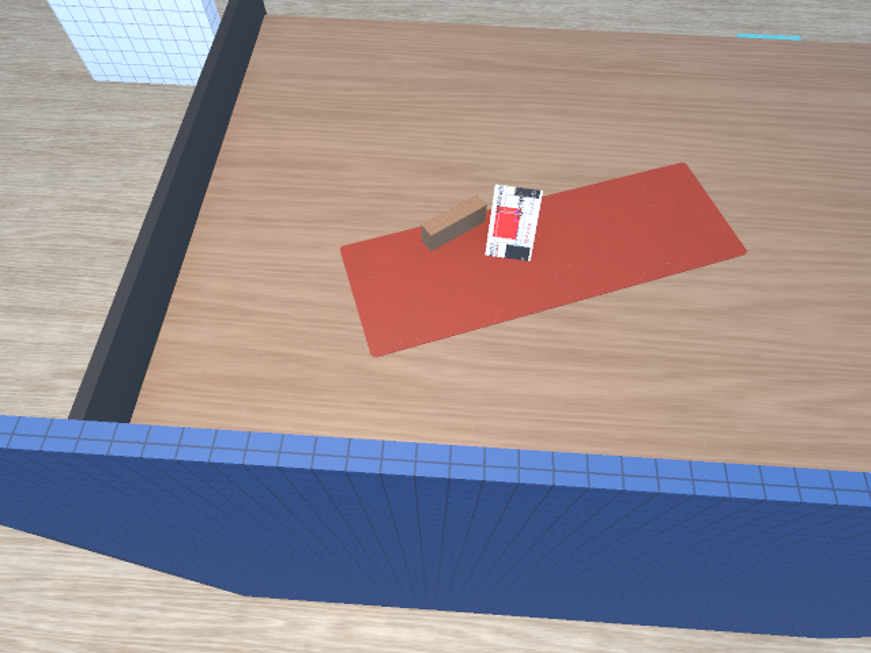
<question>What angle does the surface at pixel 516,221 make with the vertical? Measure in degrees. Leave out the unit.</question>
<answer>36</answer>
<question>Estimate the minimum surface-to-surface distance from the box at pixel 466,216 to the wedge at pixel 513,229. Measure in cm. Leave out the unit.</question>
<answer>1</answer>
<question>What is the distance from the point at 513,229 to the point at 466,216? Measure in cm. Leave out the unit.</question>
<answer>8</answer>
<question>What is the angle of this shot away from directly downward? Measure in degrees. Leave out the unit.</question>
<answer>29</answer>
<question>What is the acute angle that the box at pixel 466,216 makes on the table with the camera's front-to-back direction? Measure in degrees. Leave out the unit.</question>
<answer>55</answer>
